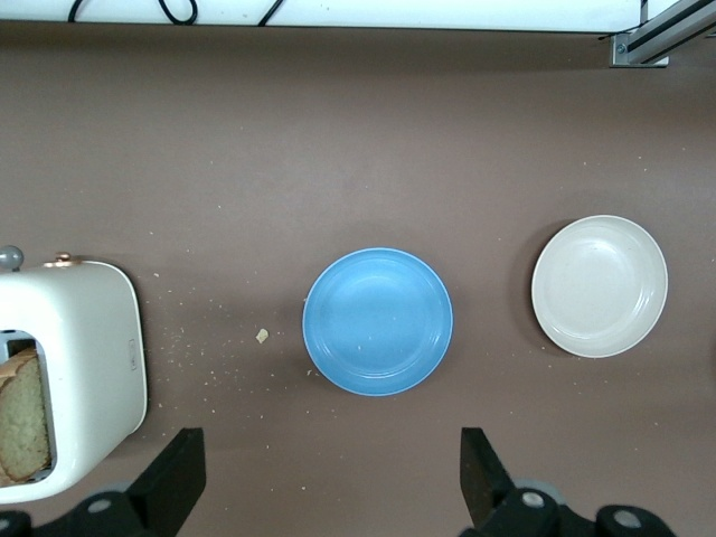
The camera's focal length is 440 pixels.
the spot at pixel (387, 158)–the bread slice located at (24, 414) distance (centimeters): 48.1
range to the bread slice located at (24, 414) (centimeters): 38.8
3D dist the toaster located at (79, 368) to the spot at pixel (119, 337) (centimeters): 7.8
the spot at pixel (180, 370) to the spot at pixel (333, 282) dist (centimeters): 23.8
